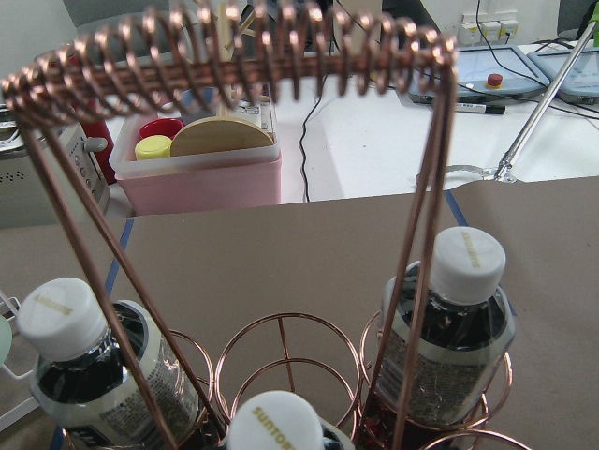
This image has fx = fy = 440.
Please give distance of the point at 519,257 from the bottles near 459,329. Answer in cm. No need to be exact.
around 32 centimeters

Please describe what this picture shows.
The picture shows a copper-coloured wire carrier with white-capped bottles in it on a brown surface, with a pink bin and other items on a white table behind it.

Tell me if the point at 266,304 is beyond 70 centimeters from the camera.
no

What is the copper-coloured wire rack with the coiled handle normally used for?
It is normally used for holding and carrying several bottles or cups at once.

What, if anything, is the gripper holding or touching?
No gripper is visible.

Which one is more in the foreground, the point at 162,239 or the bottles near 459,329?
the bottles near 459,329

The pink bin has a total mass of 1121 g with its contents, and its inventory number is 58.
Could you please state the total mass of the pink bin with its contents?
The total mass of the pink bin with its contents is 1121 g.

